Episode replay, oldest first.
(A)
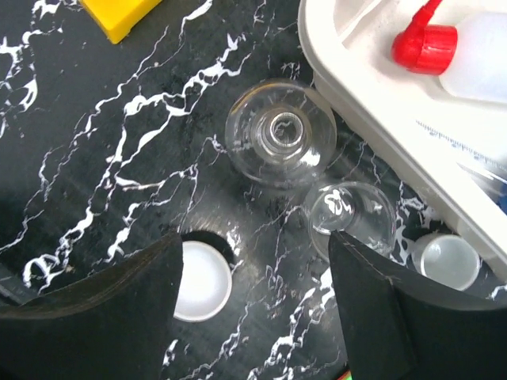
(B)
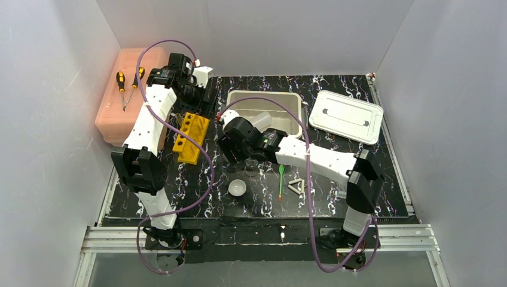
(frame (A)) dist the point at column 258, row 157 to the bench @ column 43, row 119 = 18.3 cm.
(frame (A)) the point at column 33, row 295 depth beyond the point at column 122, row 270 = 20.8 cm.
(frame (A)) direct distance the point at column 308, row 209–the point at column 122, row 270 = 21.2 cm.
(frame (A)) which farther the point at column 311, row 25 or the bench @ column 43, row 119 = The bench @ column 43, row 119.
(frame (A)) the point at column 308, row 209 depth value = 29.3 cm.
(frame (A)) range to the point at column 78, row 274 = 30.3 cm.
